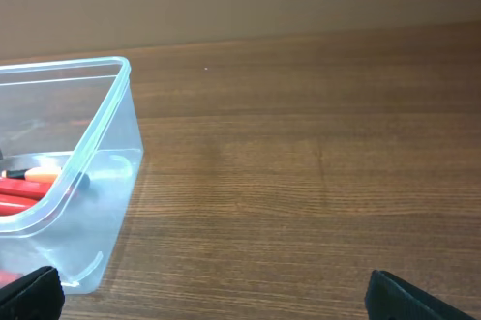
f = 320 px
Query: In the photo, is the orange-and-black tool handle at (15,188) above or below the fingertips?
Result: Above
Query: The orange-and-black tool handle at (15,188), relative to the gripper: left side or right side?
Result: Left
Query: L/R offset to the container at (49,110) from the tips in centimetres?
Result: 16.7 cm to the left
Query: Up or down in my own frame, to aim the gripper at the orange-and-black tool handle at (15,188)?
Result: Down
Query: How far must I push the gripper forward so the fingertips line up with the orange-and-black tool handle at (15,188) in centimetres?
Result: 17.2 cm
